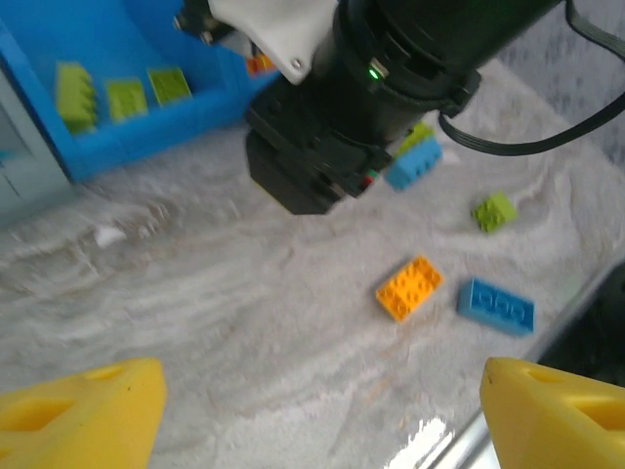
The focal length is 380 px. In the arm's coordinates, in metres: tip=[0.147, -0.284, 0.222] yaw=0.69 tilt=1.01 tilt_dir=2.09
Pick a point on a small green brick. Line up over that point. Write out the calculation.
Small green brick: at (493, 209)
Going straight down, the gripper lands at: (248, 433)
Gap right in the picture: about 0.226 m
Gap up in the picture: about 0.204 m
Picture right, in the arm's axes = (cos(yaw), sin(yaw)) = (cos(0.69), sin(0.69)) = (0.771, 0.637)
Picture up, in the arm's axes = (-sin(yaw), cos(yaw)) = (-0.637, 0.771)
Move = gap right * picture right + gap up * picture up = 0.226 * (0.771, 0.637) + 0.204 * (-0.637, 0.771) = (0.044, 0.301) m
Goal = tip + move = (0.147, -0.284) + (0.044, 0.301) = (0.191, 0.017) m
Distance to move = sqrt(0.044^2 + 0.301^2) = 0.304 m
Lined up to begin with (within 0.02 m)? 0.304 >= 0.02, so no
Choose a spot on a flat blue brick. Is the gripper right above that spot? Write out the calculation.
Flat blue brick: at (495, 305)
Going straight down, the gripper lands at: (248, 433)
Gap right in the picture: about 0.207 m
Gap up in the picture: about 0.103 m
Picture right, in the arm's axes = (cos(yaw), sin(yaw)) = (cos(0.69), sin(0.69)) = (0.771, 0.637)
Picture up, in the arm's axes = (-sin(yaw), cos(yaw)) = (-0.637, 0.771)
Move = gap right * picture right + gap up * picture up = 0.207 * (0.771, 0.637) + 0.103 * (-0.637, 0.771) = (0.094, 0.211) m
Goal = tip + move = (0.147, -0.284) + (0.094, 0.211) = (0.241, -0.073) m
Distance to move = sqrt(0.094^2 + 0.211^2) = 0.231 m
Lined up (within 0.02 m)? 0.231 >= 0.02, so no
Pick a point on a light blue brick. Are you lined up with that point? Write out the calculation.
Light blue brick: at (414, 163)
Going straight down, the gripper lands at: (248, 433)
Gap right in the picture: about 0.140 m
Gap up in the picture: about 0.242 m
Picture right, in the arm's axes = (cos(yaw), sin(yaw)) = (cos(0.69), sin(0.69)) = (0.771, 0.637)
Picture up, in the arm's axes = (-sin(yaw), cos(yaw)) = (-0.637, 0.771)
Move = gap right * picture right + gap up * picture up = 0.140 * (0.771, 0.637) + 0.242 * (-0.637, 0.771) = (-0.046, 0.276) m
Goal = tip + move = (0.147, -0.284) + (-0.046, 0.276) = (0.101, -0.008) m
Distance to move = sqrt((-0.046)^2 + 0.276^2) = 0.280 m
Lined up (within 0.02 m)? 0.280 >= 0.02, so no
